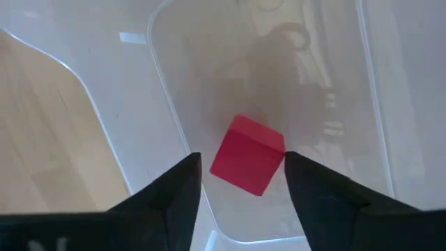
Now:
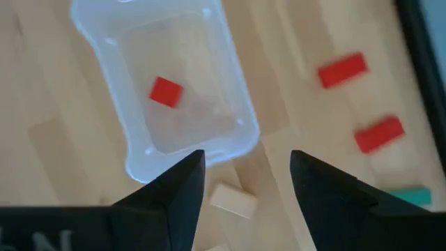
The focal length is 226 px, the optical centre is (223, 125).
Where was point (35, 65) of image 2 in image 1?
[28, 76]
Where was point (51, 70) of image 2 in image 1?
[51, 86]
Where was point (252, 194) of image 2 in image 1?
out of view
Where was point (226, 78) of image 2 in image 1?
[393, 111]
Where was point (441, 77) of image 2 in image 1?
out of view
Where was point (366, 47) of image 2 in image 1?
out of view
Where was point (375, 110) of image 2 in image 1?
out of view
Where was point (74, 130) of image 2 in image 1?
[96, 183]
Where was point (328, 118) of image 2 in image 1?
out of view
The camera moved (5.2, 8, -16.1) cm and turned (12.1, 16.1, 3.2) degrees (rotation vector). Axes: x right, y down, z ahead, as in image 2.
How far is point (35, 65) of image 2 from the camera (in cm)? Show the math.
Match in image 1: (28, 76)
Lens distortion: small
Without the rotation = (28, 76) rotated by (-12.1, -16.1, -3.2) degrees = (-118, 133)
Disparity in x = -118 − 35 = -153 px
Pixels from centre = -118 − 223 = -341 px
Depth = (focal length × move right − pixels from centre × move ahead) / disparity = (226 × 5.2 − (-341) × (-16.1)) / (-153) = (1175.2 − 5490.1) / (-153) = -4314.9 / (-153) = 28.2 cm
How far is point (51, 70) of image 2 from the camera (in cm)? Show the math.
Match in image 1: (51, 86)
Lens distortion: small
Without the rotation = (51, 86) rotated by (-12.1, -16.1, -3.2) degrees = (-79, 144)
Disparity in x = -79 − 51 = -130 px
Pixels from centre = -79 − 223 = -302 px
Depth = (focal length × move right − pixels from centre × move ahead) / disparity = (226 × 5.2 − (-302) × (-16.1)) / (-130) = (1175.2 − 4862.2) / (-130) = -3687 / (-130) = 28.4 cm
